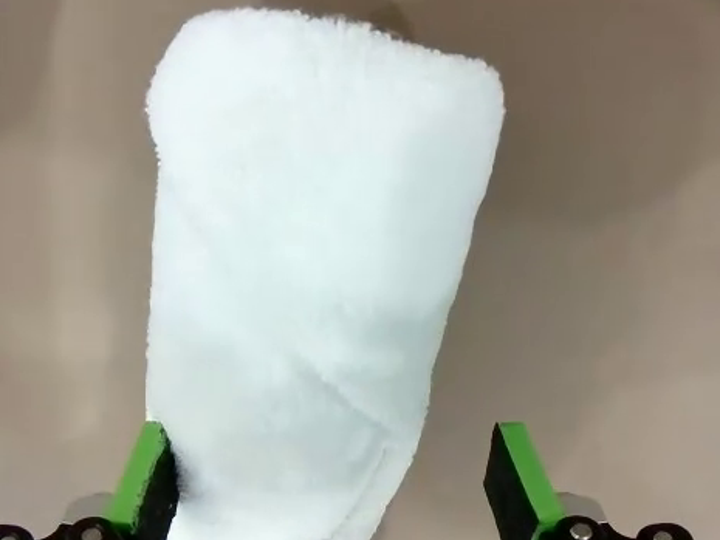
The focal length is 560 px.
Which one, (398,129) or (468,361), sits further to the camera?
(468,361)

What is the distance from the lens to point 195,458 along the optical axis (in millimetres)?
116

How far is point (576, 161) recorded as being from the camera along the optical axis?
0.493ft

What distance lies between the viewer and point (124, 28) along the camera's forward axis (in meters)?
0.149

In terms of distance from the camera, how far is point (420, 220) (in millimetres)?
97

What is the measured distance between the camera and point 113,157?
0.164 metres

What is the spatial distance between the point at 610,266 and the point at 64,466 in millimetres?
235

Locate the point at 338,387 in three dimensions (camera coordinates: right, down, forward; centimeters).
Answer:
(-0.4, 2.3, 10.7)

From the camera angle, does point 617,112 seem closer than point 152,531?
No

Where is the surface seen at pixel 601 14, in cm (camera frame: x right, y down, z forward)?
(6.6, -7.0, 13.4)

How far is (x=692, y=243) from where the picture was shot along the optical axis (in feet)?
0.507

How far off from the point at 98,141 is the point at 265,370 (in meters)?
0.104

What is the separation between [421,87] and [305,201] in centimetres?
2.8

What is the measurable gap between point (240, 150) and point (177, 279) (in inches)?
1.20

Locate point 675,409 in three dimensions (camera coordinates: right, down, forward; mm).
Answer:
(113, 50, 177)

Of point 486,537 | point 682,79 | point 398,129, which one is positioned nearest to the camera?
point 398,129

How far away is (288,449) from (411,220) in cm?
5.3

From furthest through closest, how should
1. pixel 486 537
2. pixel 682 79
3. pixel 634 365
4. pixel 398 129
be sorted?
pixel 486 537
pixel 634 365
pixel 682 79
pixel 398 129

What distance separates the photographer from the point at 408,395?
0.371 feet

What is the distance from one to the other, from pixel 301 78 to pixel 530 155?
8.3cm

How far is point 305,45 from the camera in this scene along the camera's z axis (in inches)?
3.56

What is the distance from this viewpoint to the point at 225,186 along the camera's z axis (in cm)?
9.9
